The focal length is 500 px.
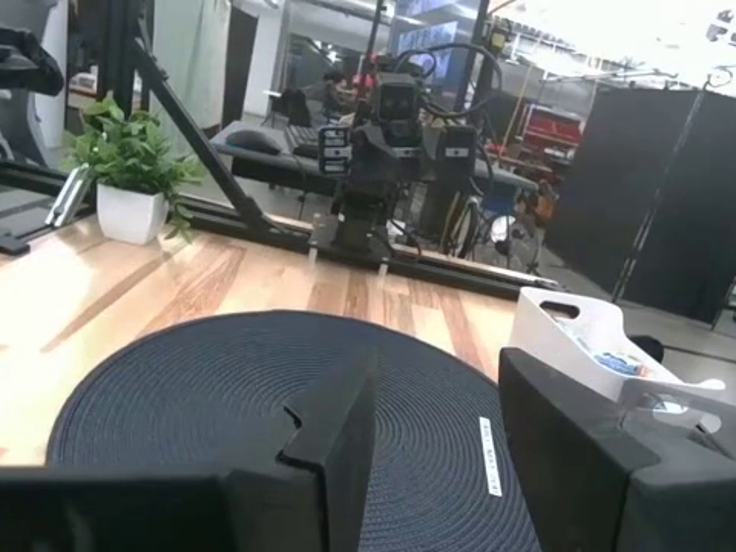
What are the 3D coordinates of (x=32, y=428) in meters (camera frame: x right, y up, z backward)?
(-0.207, -0.094, -0.316)

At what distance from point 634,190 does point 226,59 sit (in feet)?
11.892

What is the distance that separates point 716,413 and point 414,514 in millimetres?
282

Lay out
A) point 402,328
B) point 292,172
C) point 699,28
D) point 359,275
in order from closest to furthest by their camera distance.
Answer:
point 402,328 < point 359,275 < point 292,172 < point 699,28

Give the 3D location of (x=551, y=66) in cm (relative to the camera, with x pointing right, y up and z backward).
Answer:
(160.3, 182.9, -428.3)

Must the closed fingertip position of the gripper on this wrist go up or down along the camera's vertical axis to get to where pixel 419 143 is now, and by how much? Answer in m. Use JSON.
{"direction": "up", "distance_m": 0.173}

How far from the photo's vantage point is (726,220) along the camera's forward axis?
3605 millimetres

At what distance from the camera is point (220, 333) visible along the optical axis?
474 mm

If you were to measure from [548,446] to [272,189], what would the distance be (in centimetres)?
116.7

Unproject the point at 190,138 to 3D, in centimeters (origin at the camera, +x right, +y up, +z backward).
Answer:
(-25.7, 20.0, -74.1)

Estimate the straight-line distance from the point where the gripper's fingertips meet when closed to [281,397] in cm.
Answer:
31.4

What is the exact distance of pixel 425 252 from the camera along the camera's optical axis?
85.9cm

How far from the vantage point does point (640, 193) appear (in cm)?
380.4

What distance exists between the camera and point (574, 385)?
0.083 meters

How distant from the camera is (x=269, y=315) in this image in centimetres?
53.2

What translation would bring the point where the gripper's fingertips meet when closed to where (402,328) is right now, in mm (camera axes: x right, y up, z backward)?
(26, -44, -487)

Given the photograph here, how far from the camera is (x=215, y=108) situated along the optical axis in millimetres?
4585

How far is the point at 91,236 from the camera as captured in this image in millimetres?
637

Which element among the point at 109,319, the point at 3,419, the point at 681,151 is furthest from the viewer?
the point at 681,151

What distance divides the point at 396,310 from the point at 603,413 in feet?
1.895

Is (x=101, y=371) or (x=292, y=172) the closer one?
(x=101, y=371)

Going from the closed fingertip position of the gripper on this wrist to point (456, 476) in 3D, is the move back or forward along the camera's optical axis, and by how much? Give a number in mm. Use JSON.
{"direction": "forward", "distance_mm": 254}

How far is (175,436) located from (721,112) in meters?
4.258

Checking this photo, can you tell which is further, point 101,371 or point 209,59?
point 209,59

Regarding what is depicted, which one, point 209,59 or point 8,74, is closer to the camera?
point 8,74

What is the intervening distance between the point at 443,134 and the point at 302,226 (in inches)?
13.44

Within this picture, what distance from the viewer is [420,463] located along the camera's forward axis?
0.366m
